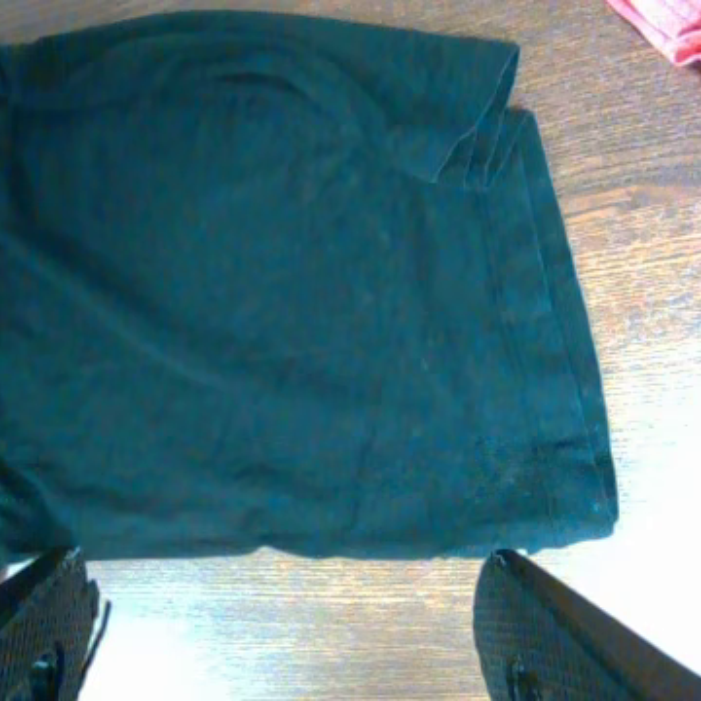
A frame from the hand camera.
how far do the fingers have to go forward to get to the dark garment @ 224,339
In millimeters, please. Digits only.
253
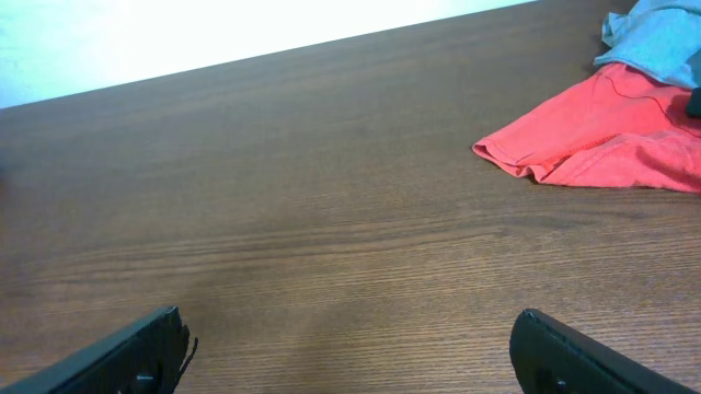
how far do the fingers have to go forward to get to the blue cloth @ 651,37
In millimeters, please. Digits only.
311
